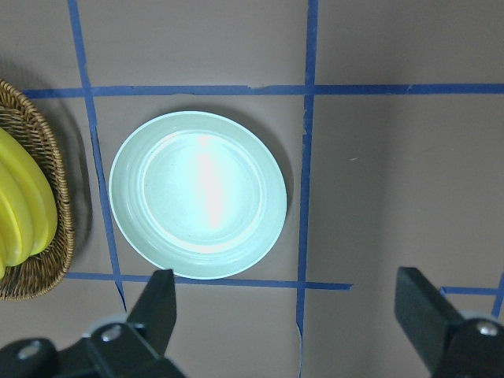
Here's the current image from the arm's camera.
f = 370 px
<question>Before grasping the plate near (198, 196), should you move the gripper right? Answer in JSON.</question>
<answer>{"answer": false}</answer>
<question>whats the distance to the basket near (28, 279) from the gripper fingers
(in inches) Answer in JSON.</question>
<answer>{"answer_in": 17}</answer>
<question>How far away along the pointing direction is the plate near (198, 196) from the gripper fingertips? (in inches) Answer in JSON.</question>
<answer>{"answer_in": 10}</answer>
